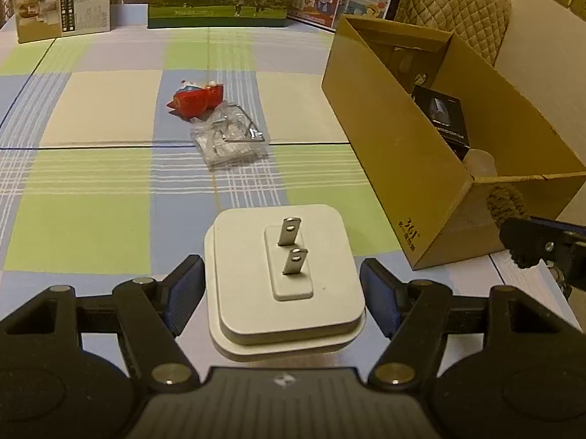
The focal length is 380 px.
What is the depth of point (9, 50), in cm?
51.5
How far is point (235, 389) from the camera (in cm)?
5.7
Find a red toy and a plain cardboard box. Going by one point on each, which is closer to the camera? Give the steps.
Red toy: at (192, 100), depth ≈ 45.0 cm
Plain cardboard box: at (434, 204), depth ≈ 32.7 cm
Compare the depths: 32.7 < 45.0
Closer: plain cardboard box
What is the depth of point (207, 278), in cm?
12.9
